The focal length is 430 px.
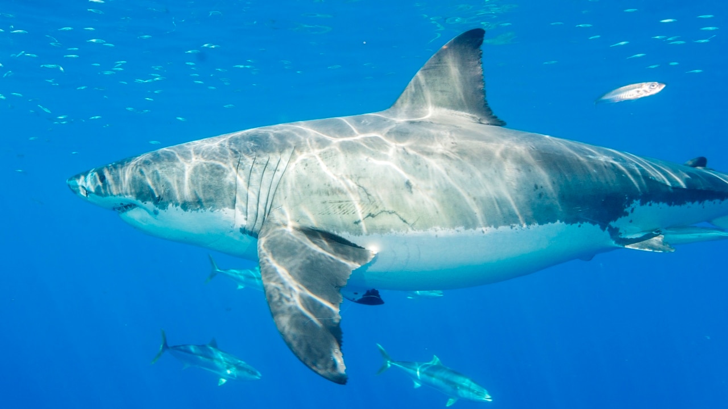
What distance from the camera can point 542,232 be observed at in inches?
165

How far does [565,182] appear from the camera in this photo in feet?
14.1

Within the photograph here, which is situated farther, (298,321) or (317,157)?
(317,157)

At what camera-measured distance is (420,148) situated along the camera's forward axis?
4266 millimetres

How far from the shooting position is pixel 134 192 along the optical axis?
165 inches

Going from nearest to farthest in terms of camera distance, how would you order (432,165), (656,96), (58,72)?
(432,165) → (58,72) → (656,96)

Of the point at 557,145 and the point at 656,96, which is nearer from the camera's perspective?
the point at 557,145

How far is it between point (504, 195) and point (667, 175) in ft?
7.27

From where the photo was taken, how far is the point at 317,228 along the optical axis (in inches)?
151

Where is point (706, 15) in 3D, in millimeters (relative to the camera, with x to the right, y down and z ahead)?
(15088, -8326, 18812)

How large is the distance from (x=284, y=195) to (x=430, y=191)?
137 centimetres

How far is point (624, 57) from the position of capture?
77.7 feet

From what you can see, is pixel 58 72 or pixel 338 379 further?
pixel 58 72

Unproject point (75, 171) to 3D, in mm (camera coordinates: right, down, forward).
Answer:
(-39905, -4609, 59188)

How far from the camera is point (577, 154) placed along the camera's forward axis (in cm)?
462

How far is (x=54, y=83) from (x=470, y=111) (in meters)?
26.7

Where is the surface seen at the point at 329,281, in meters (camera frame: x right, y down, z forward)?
(-0.27, 0.60, 3.30)

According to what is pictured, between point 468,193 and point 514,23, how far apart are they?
1774 centimetres

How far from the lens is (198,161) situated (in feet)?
14.5

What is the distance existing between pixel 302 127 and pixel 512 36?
1898 centimetres

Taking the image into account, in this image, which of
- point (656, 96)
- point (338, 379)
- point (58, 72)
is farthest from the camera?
point (656, 96)

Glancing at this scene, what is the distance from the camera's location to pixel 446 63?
17.0 feet

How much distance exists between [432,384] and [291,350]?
8399mm
